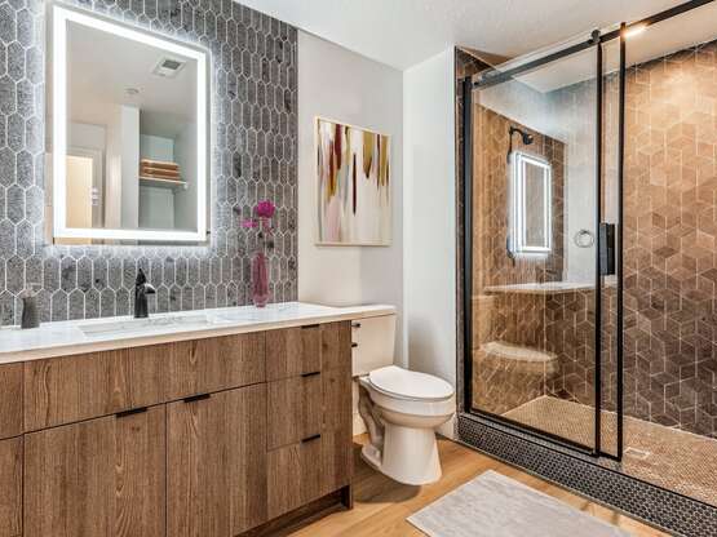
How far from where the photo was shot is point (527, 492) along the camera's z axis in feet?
6.67

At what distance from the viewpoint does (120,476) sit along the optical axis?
1.34 metres

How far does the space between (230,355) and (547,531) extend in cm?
149

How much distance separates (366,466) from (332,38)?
8.03ft

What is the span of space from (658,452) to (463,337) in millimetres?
1240

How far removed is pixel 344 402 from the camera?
1.91 m

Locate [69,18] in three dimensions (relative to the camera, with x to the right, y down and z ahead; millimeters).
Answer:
(-1147, -992, 1708)

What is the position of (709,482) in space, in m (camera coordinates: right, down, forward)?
(1.74, 1.06, 2.05)

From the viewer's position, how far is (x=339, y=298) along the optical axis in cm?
261

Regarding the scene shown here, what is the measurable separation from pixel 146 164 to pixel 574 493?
2536 millimetres

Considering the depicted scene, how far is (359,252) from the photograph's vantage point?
2721 millimetres

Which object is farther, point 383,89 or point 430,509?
point 383,89

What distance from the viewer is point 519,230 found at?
103 inches

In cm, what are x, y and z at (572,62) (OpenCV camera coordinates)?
(114, -110, 222)

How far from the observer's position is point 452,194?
2661mm

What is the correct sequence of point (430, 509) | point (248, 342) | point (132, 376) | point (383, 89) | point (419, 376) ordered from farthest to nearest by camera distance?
point (383, 89)
point (419, 376)
point (430, 509)
point (248, 342)
point (132, 376)

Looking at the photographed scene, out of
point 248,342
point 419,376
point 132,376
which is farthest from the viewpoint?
point 419,376

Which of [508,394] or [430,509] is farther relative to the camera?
[508,394]

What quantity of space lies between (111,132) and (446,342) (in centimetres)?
212

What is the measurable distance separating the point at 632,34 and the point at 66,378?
2891 millimetres

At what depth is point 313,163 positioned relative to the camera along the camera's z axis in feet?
8.12

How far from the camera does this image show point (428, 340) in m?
2.83

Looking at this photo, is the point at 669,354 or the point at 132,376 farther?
the point at 669,354
